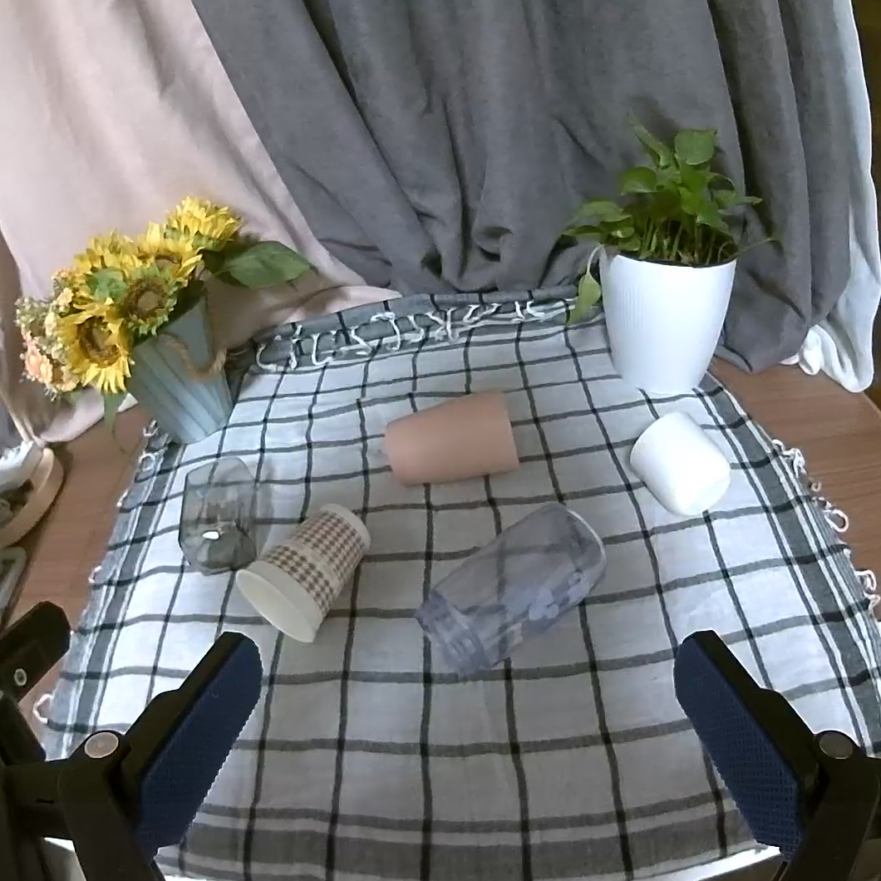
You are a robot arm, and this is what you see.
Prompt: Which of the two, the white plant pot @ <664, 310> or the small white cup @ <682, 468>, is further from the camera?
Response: the white plant pot

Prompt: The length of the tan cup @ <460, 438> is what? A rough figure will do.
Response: 11 cm

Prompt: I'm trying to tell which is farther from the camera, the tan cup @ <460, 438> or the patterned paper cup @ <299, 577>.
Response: the tan cup

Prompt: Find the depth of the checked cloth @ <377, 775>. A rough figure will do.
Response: 29 cm

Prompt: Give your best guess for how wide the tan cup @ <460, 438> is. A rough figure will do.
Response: 7 cm

